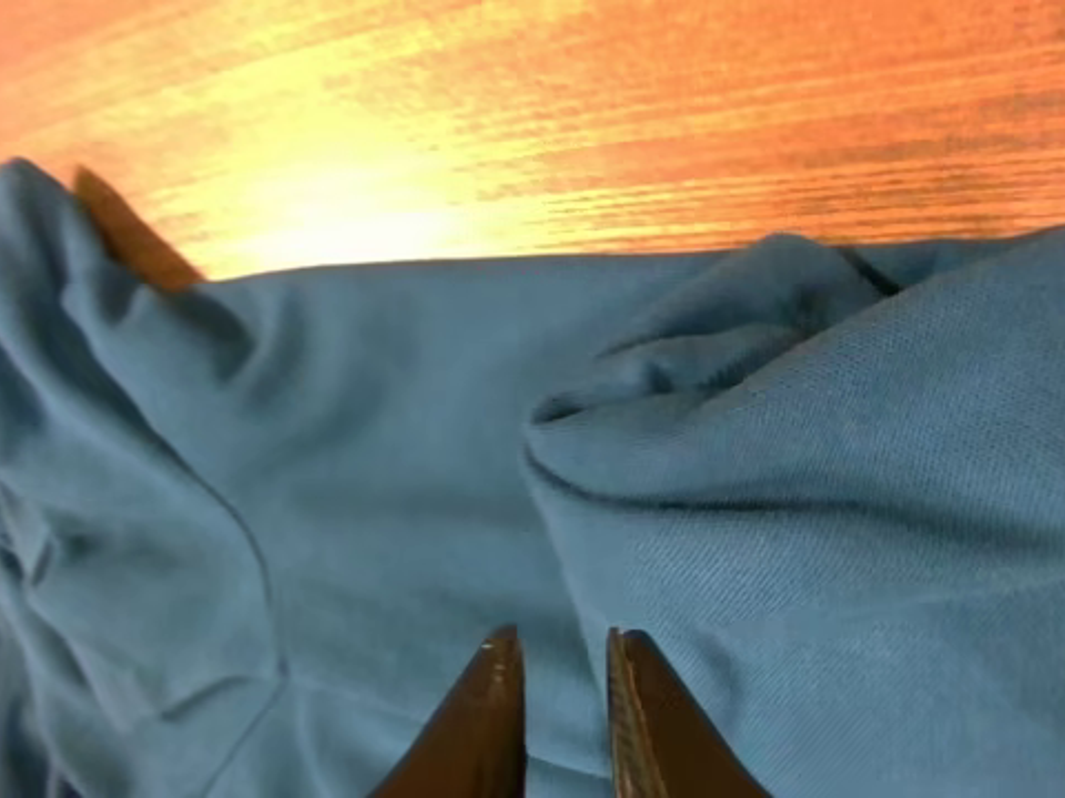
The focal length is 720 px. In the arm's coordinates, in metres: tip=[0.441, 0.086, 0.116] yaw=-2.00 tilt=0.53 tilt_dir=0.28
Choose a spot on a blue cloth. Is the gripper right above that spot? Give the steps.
Blue cloth: at (757, 453)
Going straight down, the gripper lands at: (701, 535)
Gap right in the picture ≈ 0.012 m
Gap up in the picture ≈ 0.020 m
Picture right, in the arm's axes = (cos(yaw), sin(yaw)) = (cos(-2.00), sin(-2.00)) = (-0.416, -0.909)
Picture up, in the arm's axes = (-sin(yaw), cos(yaw)) = (0.909, -0.416)
Move = gap right × picture right + gap up × picture up = 0.012 × (-0.416, -0.909) + 0.020 × (0.909, -0.416) = (0.013, -0.019) m
Target = tip + move = (0.441, 0.086) + (0.013, -0.019) = (0.454, 0.067) m
Length of the move = √(0.013² + (-0.019)²) = 0.023 m
Lined up (within 0.02 m)? 0.023 ≥ 0.02, so no
